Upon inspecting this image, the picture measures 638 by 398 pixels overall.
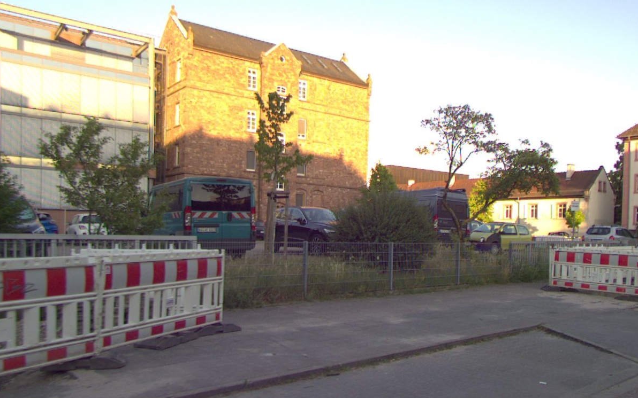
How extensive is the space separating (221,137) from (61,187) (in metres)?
40.7

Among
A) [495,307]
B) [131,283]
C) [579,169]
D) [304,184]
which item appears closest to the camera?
[131,283]

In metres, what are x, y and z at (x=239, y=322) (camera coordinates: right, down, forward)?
(-1.17, 1.77, 7.75)

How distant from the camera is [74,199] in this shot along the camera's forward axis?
33.6ft

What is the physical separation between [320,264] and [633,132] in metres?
57.2

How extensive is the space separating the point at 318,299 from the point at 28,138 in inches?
1517

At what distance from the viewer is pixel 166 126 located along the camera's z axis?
52.4 meters

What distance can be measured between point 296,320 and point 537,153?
10.2m

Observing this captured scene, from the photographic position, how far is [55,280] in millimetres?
4833

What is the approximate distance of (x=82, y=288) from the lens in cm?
509

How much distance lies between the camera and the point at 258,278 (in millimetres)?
9850

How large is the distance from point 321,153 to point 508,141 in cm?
3990

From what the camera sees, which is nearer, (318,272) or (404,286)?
(318,272)

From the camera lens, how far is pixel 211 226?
537 inches

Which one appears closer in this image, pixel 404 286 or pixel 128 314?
pixel 128 314

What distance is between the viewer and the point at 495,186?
1717 cm

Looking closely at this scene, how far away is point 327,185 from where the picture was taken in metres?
58.3

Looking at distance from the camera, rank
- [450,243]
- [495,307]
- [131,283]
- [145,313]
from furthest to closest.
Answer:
[450,243] > [495,307] > [145,313] > [131,283]

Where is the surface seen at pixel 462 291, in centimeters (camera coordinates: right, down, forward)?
(337, 212, 1243)

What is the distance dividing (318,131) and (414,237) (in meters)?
45.0

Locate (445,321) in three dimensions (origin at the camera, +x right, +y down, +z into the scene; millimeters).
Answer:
(1977, 1859, 8230)

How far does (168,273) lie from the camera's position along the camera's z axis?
6195 millimetres
